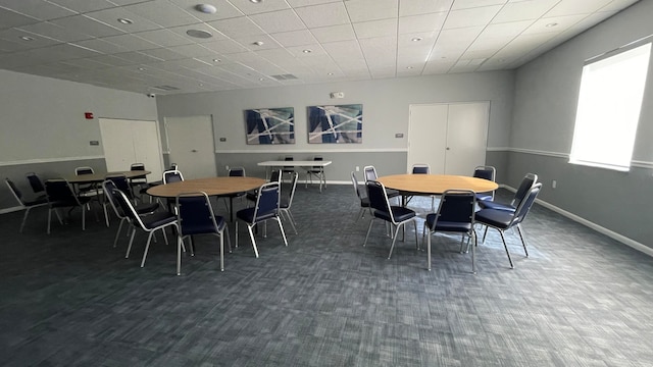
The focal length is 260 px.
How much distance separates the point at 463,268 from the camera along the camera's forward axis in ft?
9.02

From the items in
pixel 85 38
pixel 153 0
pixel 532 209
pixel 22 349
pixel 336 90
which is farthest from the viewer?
pixel 336 90

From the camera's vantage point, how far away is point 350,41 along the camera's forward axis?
4195 millimetres

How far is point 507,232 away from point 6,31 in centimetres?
737

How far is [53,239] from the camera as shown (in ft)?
12.8

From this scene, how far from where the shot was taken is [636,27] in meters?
3.11

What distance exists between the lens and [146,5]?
115 inches

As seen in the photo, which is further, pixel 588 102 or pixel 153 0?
pixel 588 102

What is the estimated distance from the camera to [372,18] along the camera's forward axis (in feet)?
11.2

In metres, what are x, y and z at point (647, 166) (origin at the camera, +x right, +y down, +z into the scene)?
(3.62, -0.19, 2.95)

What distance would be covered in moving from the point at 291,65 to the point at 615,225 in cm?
584

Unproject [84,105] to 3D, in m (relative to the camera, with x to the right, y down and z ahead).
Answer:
(-6.25, -2.01, 6.75)

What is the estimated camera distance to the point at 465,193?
254 centimetres

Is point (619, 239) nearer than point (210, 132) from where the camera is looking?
Yes

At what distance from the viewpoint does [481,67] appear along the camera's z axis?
20.3 ft

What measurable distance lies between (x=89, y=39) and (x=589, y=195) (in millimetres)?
7712

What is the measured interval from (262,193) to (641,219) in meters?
4.39

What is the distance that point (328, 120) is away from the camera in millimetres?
7617

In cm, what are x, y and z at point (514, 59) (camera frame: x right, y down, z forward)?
(398, -262, 553)

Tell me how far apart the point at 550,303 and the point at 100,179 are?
6.71m

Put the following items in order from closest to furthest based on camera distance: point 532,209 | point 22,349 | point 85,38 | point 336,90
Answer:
point 22,349 < point 85,38 < point 532,209 < point 336,90

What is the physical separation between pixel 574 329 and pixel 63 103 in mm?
9742
